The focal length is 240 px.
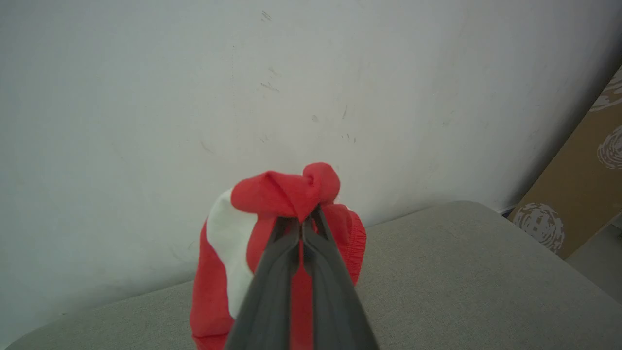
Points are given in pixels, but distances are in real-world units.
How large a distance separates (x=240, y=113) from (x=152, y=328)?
0.366 meters

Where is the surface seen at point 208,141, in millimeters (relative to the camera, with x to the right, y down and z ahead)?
(-171, -47, 401)

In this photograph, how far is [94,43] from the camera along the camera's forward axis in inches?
11.19

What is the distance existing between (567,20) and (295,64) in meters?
0.576

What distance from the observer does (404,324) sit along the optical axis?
39.0cm

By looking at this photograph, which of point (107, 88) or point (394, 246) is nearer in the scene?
point (107, 88)

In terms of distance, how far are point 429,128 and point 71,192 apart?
687 millimetres

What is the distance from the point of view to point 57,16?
0.850 feet

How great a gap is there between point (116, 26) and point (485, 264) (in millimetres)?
777

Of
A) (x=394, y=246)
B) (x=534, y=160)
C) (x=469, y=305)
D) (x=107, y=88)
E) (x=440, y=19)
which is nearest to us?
(x=107, y=88)

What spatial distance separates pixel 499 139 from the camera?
612 millimetres

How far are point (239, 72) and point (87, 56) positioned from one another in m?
0.191

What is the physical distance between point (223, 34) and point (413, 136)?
414mm

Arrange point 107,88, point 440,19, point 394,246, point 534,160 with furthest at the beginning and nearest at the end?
point 534,160, point 394,246, point 440,19, point 107,88

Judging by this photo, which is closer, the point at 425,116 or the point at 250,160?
the point at 250,160

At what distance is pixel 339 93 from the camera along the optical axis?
41.6 centimetres

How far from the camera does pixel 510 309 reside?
1.417 feet

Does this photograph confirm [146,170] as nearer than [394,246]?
Yes

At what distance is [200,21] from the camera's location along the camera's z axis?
304 mm

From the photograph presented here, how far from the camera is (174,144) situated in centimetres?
38.8

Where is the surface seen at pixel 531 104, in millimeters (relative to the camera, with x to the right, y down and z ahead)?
(546, -162, 568)

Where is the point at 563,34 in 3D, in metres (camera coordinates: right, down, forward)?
(0.534, -0.287, 0.466)

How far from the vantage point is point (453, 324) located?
397mm
